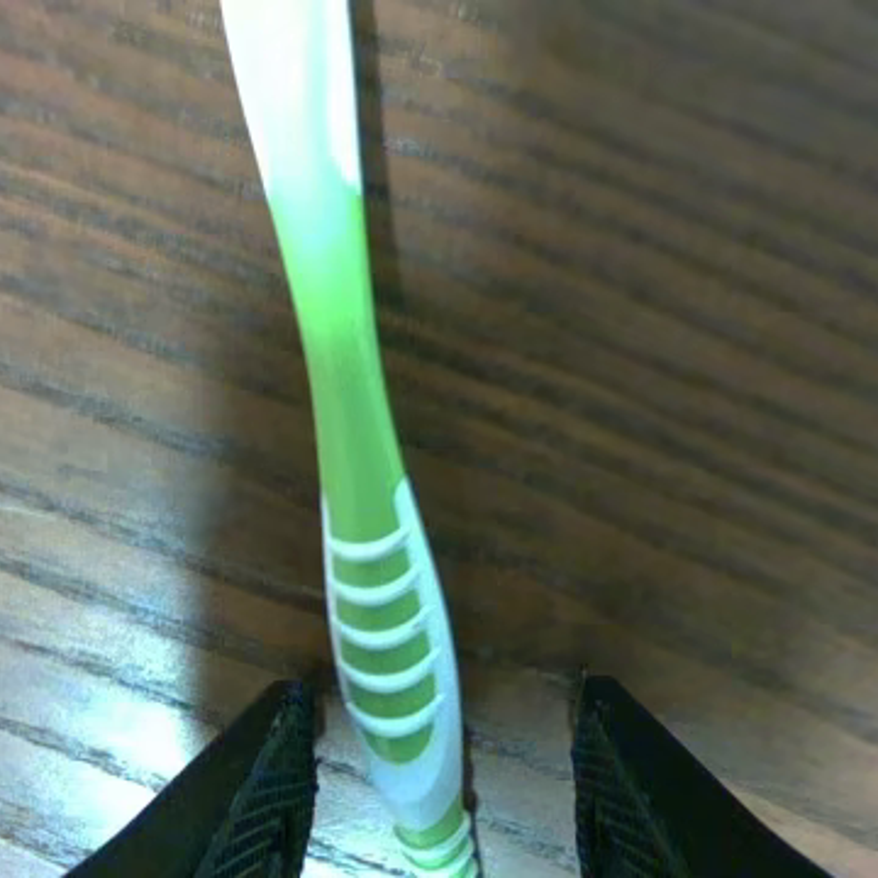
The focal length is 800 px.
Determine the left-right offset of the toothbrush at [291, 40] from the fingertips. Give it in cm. Left: 1.4 centimetres
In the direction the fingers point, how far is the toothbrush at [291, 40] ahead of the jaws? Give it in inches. About 1.0 inches
